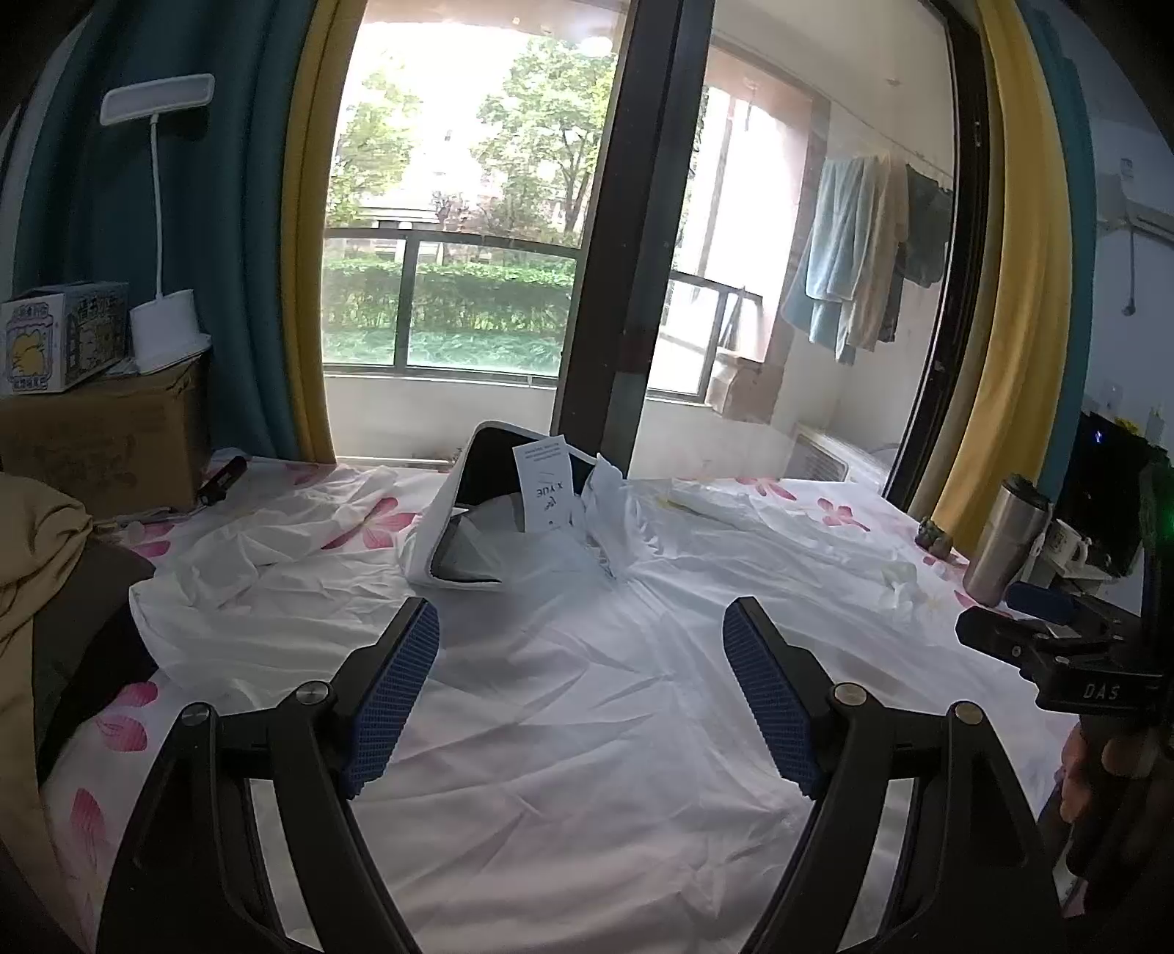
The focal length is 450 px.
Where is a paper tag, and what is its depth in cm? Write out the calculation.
Location: (543, 484)
Edges: (540, 440), (553, 530)
Size in the image = √((553 − 540)² + (530 − 440)²) = 91 px
Actual size ≈ 8.4 cm
Depth = focal length × actual size ÷ size in the image = 450 × 8.4 ÷ 91 = 41.5 cm
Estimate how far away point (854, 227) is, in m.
1.140
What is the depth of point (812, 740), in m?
0.064
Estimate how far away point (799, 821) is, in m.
0.182
